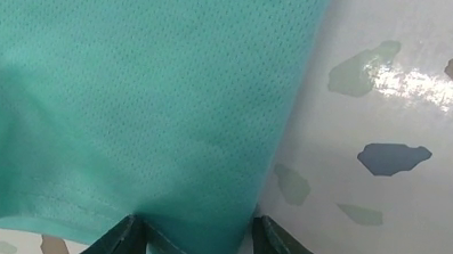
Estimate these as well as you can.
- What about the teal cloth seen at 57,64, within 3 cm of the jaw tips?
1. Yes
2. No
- 2
